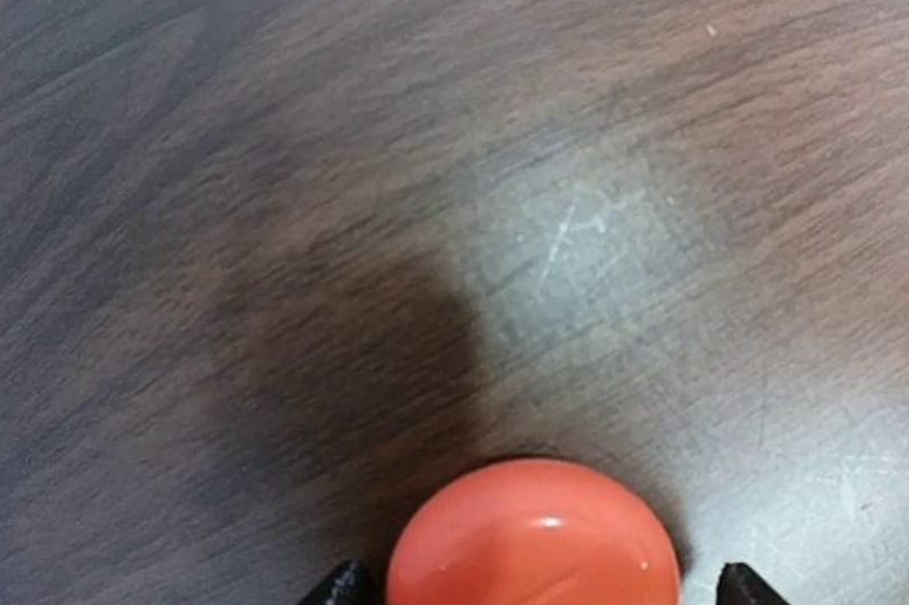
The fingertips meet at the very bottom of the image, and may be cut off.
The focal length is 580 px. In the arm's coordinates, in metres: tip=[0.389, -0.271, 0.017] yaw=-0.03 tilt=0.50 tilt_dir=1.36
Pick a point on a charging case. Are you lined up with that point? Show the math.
Charging case: at (533, 575)
Where the gripper would land: (545, 595)
Error right in the picture ≈ -0.003 m
Error up in the picture ≈ 0.010 m
Picture right, in the arm's axes = (cos(yaw), sin(yaw)) = (cos(-0.03), sin(-0.03)) = (1.000, -0.030)
Picture up, in the arm's axes = (-sin(yaw), cos(yaw)) = (0.030, 1.000)
Move = error right × picture right + error up × picture up = -0.003 × (1.000, -0.030) + 0.010 × (0.030, 1.000) = (-0.003, 0.010) m
Target = tip + move = (0.389, -0.271) + (-0.003, 0.010) = (0.386, -0.261) m
Distance to move = √((-0.003)² + 0.010²) = 0.010 m
Lined up (within 0.02 m)? 0.010 < 0.02, so yes
